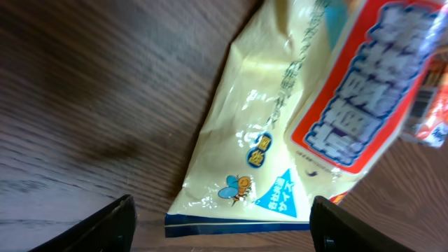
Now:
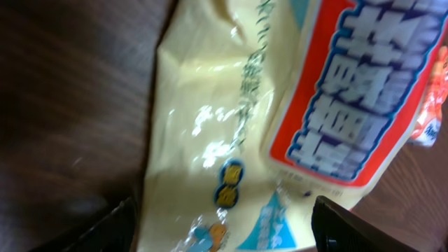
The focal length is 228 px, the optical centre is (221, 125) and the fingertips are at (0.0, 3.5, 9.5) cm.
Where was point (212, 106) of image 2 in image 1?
[259, 91]
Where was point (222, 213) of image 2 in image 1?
[250, 170]
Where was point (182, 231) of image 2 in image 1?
[220, 175]
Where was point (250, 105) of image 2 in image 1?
[285, 96]
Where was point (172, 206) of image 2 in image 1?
[217, 156]
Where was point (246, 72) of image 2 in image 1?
[286, 74]
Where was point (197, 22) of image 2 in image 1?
[263, 32]
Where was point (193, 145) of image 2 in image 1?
[241, 115]
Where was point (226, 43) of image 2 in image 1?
[279, 50]
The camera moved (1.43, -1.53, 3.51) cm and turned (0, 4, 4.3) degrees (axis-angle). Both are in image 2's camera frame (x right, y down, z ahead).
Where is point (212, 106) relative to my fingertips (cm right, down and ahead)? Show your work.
Match in image 1: (259, 91)
Lens distortion: small
Corrected for the turn = (259, 91) rotated by (0, -4, -4.3) degrees = (240, 89)
Shift in x = 240 - 212 = 28 px
Pixels from centre = 240 - 221 = 19 px
Depth = (focal length * move right - pixels from centre * move ahead) / shift = (228 * 1.43 - 19 * 3.51) / 28 = (326.04 - 66.69) / 28 = 259.35 / 28 = 9.3 cm
Right of the camera = (x - centre x) * depth / focal length = (212 - 221) * 9.3 / 228 = -0.4 cm
Down from the camera = (y - centre y) * depth / focal length = (106 - 125) * 9.3 / 228 = -0.8 cm
From the fingertips = (right, down, depth) - fingertips = (-0.4, -0.8, 9.3) - (0.0, 3.5, 9.5) = (-0.4, -4.3, -0.2) cm
If I closed now, would that point be between the fingertips? no
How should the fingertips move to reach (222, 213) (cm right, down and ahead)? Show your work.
Match in image 1: (250, 170)
Lens distortion: small
Corrected for the turn = (250, 170) rotated by (0, -4, -4.3) degrees = (237, 168)
Shift in y = 168 - 213 = -45 px
Pixels from centre = 168 - 125 = 43 px
Depth = (focal length * move down - pixels from centre * move ahead) / shift = (228 * (-1.53) - 43 * 3.51) / (-45) = (-348.84 - 150.93) / (-45) = -499.77 / (-45) = 11.1 cm
Right of the camera = (x - centre x) * depth / focal length = (222 - 221) * 11.1 / 228 = 0.0 cm
Down from the camera = (y - centre y) * depth / focal length = (213 - 125) * 11.1 / 228 = 4.3 cm
From the fingertips = (right, down, depth) - fingertips = (0.0, 4.3, 11.1) - (0.0, 3.5, 9.5) = (0.0, 0.8, 1.6) cm
If I closed now, would that point be between the fingertips? maybe
